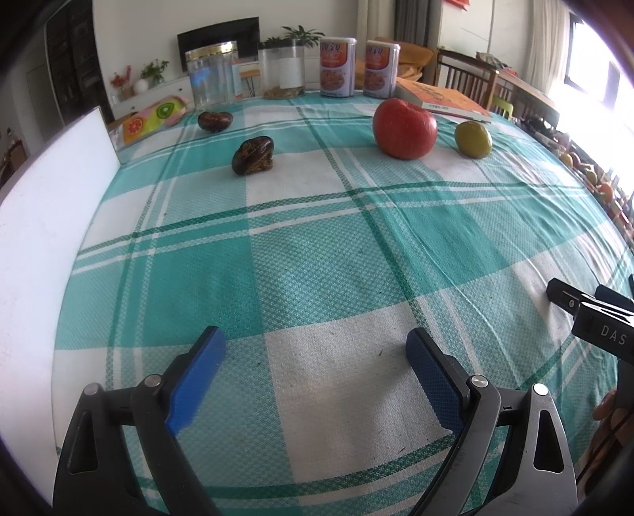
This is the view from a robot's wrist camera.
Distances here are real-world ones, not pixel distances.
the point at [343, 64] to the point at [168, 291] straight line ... 42.0 centimetres
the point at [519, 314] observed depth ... 11.6 centimetres
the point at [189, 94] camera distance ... 183.6 centimetres
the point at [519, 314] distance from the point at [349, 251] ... 12.5 centimetres
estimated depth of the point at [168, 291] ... 13.0 centimetres
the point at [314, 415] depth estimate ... 9.2 centimetres
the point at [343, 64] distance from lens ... 31.2 centimetres
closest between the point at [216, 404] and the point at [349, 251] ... the point at [216, 404]
